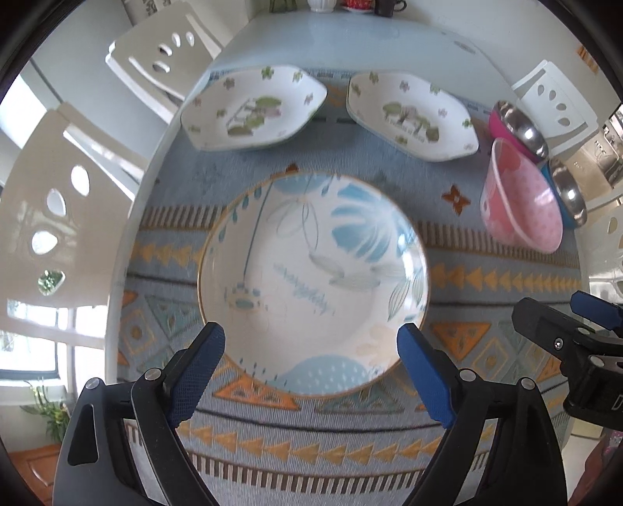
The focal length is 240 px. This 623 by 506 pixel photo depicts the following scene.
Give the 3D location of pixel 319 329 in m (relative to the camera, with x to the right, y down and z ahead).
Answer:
(0.009, 0.060, 0.201)

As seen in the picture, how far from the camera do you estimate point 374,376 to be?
0.551 feet

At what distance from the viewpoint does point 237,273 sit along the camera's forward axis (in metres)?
0.21

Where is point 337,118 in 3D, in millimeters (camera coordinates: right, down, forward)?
(38, -188, 277)

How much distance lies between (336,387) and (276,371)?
5.0 centimetres

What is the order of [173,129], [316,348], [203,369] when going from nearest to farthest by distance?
[203,369] → [316,348] → [173,129]

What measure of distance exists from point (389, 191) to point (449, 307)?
13.9 cm

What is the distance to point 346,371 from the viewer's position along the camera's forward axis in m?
0.18

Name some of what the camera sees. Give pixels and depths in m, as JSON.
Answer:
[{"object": "round plate", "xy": [312, 280], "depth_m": 0.213}]

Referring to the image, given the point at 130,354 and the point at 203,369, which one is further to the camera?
the point at 130,354

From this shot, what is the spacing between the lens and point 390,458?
0.17m

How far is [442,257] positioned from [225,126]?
0.31 m

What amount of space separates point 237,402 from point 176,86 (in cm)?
63.4

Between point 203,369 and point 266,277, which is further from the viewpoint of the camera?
point 266,277

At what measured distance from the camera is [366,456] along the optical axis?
0.17 meters

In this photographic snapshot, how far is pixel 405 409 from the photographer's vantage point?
0.18m

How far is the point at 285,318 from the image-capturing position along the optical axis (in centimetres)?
20.4

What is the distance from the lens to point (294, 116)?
0.27m
